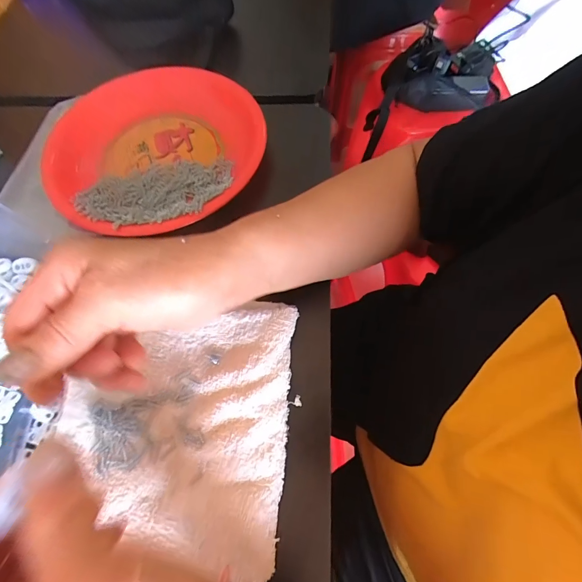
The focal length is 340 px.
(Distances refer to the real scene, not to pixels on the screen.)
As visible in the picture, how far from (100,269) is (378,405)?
34.9cm

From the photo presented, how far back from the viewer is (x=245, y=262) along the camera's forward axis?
0.208 m

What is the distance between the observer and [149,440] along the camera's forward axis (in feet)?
0.801

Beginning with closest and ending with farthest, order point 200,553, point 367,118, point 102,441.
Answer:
point 200,553, point 102,441, point 367,118

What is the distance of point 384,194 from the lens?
0.277 metres

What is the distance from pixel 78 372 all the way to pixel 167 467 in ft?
0.310

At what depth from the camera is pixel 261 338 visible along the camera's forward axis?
26.2 cm

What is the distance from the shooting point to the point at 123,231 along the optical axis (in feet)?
1.012

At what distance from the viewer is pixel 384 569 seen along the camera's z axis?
341 mm

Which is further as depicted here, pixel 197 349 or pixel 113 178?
pixel 113 178

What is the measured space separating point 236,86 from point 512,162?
28.8 centimetres

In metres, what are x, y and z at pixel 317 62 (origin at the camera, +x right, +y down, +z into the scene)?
(0.076, -0.654, 0.976)

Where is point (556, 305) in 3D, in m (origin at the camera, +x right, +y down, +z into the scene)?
(0.140, 0.007, 0.177)

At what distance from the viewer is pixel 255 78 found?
3.537 ft

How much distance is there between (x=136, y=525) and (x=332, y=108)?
1242 mm

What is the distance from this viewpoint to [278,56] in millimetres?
978

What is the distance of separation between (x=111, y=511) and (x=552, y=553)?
0.843ft

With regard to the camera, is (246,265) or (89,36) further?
(89,36)

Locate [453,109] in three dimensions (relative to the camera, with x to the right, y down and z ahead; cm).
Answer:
(36.0, -40.4, 75.4)

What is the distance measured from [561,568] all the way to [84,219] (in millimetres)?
410

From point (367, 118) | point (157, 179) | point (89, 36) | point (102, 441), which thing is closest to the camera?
point (102, 441)

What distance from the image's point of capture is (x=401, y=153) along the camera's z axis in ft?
0.981
